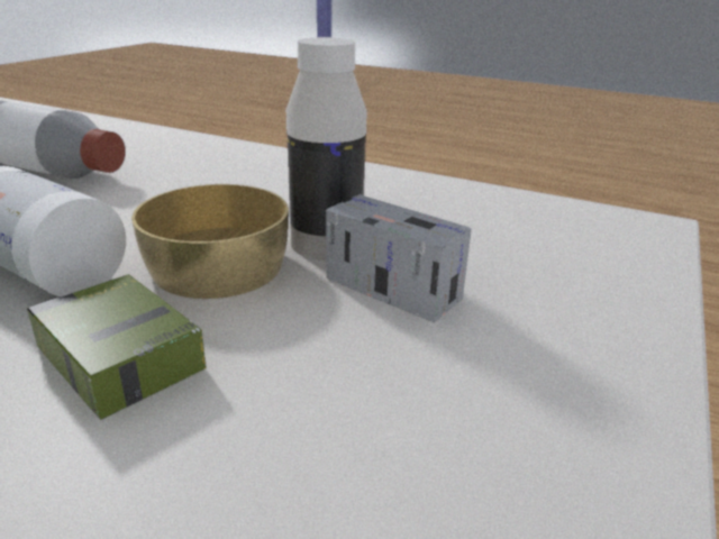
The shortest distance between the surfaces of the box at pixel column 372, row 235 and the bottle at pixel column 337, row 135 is 7 millimetres.
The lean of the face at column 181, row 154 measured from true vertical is 90°.
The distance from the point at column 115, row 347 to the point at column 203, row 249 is 69 millimetres.
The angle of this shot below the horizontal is 28°.
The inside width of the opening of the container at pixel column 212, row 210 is 77 millimetres.
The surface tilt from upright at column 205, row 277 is 10°.
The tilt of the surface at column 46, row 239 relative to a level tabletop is 90°.
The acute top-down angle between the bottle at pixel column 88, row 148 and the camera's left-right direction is 24°.
